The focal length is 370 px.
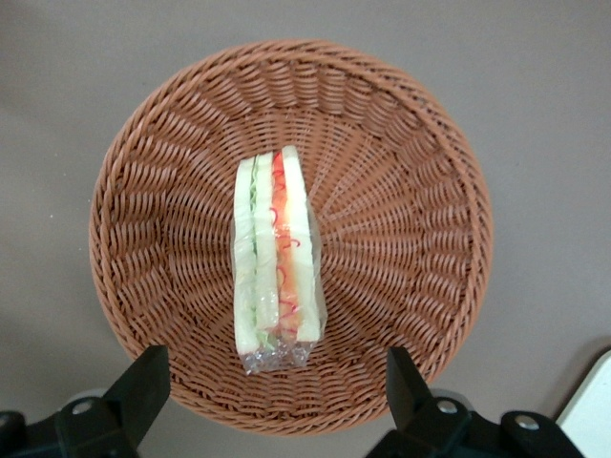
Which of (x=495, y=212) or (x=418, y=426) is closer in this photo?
(x=418, y=426)

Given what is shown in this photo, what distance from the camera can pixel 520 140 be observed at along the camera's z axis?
1.019 ft

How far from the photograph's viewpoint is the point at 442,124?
256 millimetres

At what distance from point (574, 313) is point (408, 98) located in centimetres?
25.2

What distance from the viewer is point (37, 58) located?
298 mm

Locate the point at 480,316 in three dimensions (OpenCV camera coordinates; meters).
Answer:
(0.155, 0.074, 0.331)

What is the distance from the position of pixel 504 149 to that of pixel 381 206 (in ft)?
0.384

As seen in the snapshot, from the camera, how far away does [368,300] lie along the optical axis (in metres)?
0.315

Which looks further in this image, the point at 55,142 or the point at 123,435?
the point at 55,142

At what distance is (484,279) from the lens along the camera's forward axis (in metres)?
0.268

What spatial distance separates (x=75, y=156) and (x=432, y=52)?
0.309m

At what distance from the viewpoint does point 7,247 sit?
0.320m

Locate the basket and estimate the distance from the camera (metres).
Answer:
[401, 239], 0.309 metres

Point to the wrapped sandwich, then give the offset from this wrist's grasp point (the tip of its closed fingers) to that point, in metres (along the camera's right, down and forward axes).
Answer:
[275,260], offset (-0.007, -0.037, 0.050)

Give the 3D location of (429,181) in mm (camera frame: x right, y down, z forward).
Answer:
(95, -41, 289)

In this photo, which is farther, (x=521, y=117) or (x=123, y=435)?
(x=521, y=117)

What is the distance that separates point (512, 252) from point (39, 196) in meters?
0.412

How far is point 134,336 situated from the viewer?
0.919 feet

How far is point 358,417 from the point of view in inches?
11.27
